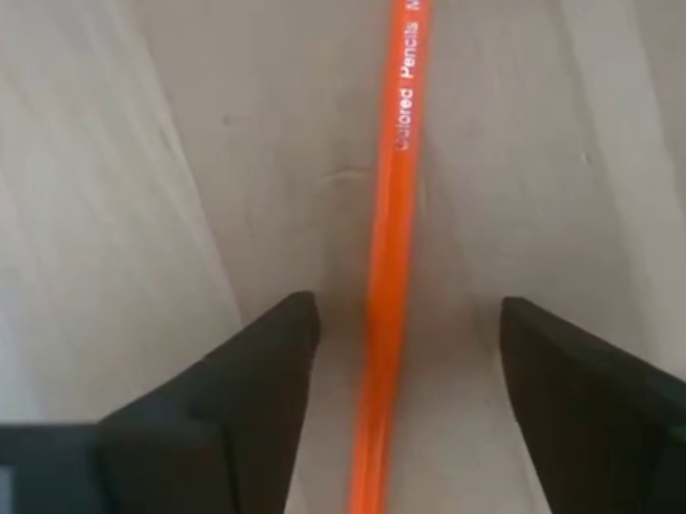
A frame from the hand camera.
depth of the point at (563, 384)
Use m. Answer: ~0.081 meters
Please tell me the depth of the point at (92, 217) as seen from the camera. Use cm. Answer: ~9.9 centimeters
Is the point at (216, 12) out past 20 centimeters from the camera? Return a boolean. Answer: false
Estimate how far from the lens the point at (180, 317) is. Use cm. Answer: ~10.2 centimeters
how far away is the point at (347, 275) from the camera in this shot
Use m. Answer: ~0.099 meters
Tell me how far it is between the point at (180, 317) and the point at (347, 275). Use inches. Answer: ~1.3 inches
